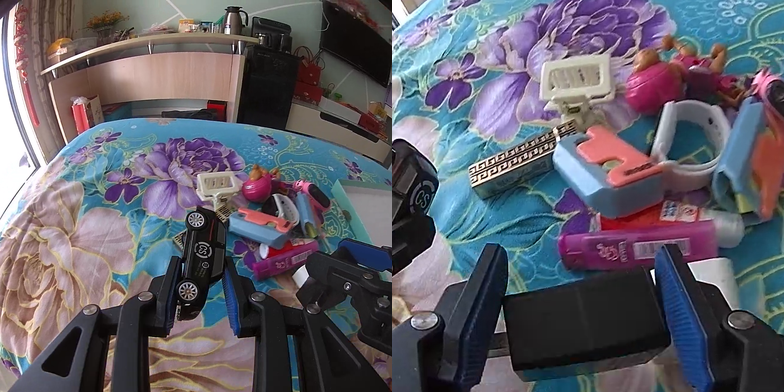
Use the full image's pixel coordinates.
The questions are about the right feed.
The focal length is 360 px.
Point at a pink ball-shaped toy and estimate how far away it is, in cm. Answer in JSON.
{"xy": [653, 89], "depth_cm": 21.5}
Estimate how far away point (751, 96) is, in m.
0.196
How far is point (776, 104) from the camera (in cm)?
18.0
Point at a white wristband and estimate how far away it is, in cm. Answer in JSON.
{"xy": [691, 139], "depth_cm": 22.4}
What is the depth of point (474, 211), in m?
0.230
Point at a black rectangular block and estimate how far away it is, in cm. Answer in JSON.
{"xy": [586, 323], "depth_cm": 10.3}
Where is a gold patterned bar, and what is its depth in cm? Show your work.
Pixel: (515, 165)
Edges: (519, 144), (534, 177)
Apparent span = sqrt((534 - 519)^2 + (177 - 144)^2) = 36 px
Real span: about 2.4 cm
Distance = focal length * real span / apparent span = 360 * 2.4 / 36 = 24.0 cm
